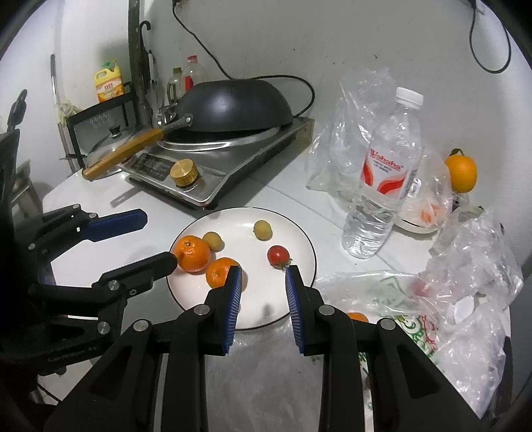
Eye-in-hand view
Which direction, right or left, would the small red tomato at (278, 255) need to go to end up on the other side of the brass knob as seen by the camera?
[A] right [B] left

B

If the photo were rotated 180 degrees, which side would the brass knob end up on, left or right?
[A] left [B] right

B

